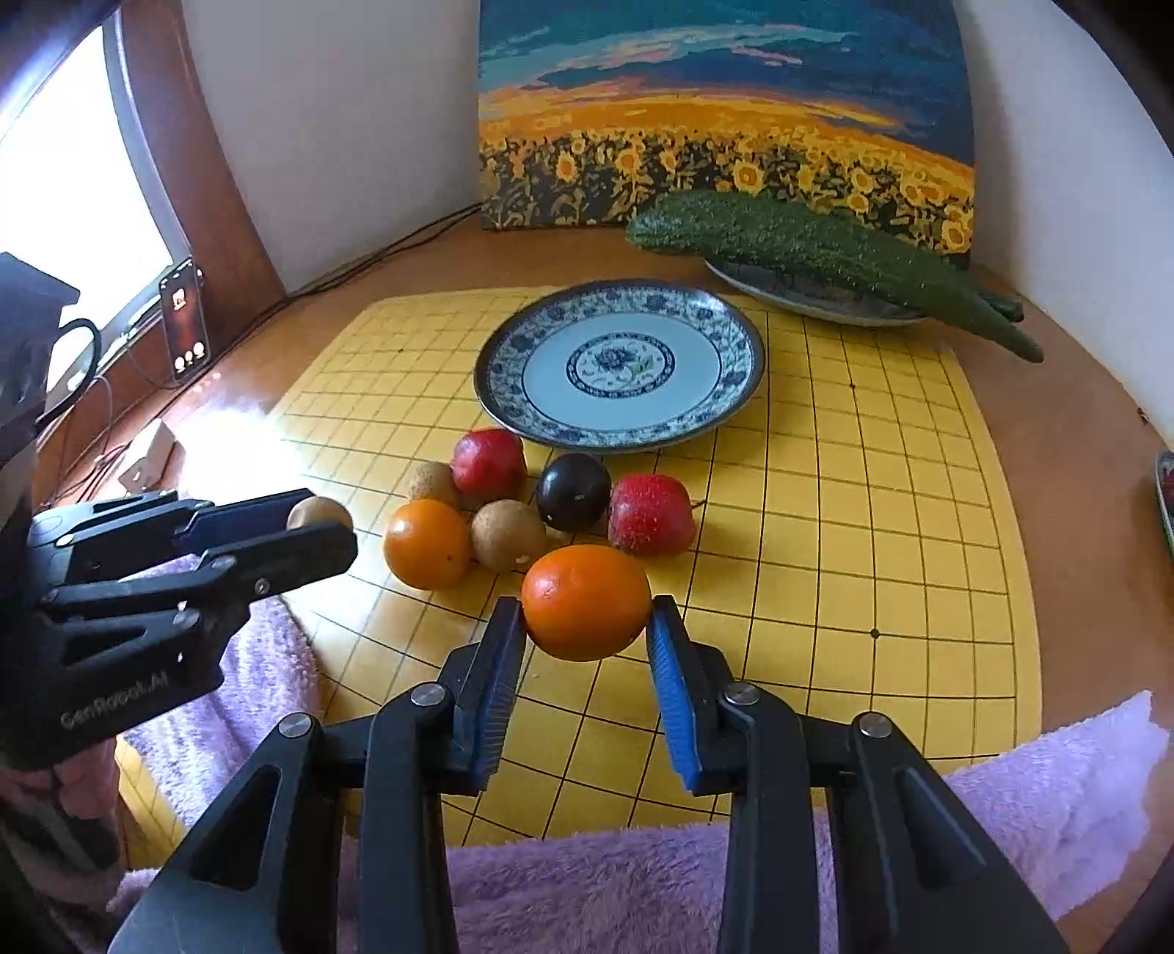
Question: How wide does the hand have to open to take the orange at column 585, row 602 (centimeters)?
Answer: 3.3 centimeters

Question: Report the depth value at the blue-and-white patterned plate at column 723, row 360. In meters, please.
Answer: 0.223 meters

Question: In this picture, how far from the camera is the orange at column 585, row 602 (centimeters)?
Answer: 10.9 centimeters

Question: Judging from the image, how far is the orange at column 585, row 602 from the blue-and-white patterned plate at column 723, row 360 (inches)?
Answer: 6.5 inches

